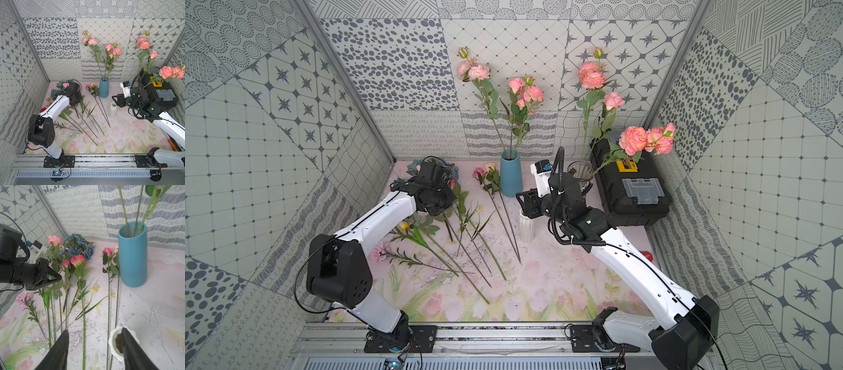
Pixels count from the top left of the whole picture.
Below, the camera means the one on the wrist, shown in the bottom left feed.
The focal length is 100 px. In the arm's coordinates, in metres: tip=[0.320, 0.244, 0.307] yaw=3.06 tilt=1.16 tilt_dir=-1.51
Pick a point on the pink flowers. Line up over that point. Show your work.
Pink flowers: at (77, 260)
Where the gripper would land: (113, 349)
Offset right in the image ≈ -0.160 m
Offset up in the image ≈ 0.356 m
Image right, in the arm's axes = (cos(yaw), sin(yaw)) = (cos(3.06), sin(3.06)) = (-0.997, 0.082)
Image up, in the arm's axes = (-sin(yaw), cos(yaw)) = (-0.082, -0.997)
Move = offset right · image right + offset up · image up = -0.160 · (-0.997, 0.082) + 0.356 · (-0.082, -0.997) = (0.130, -0.368) m
Target = tip + move = (0.320, 0.244) + (0.130, -0.368) = (0.450, -0.124) m
Length of the move = √(0.130² + (-0.368)²) = 0.390 m
Lined up already (within 0.02 m)? 0.390 ≥ 0.02, so no
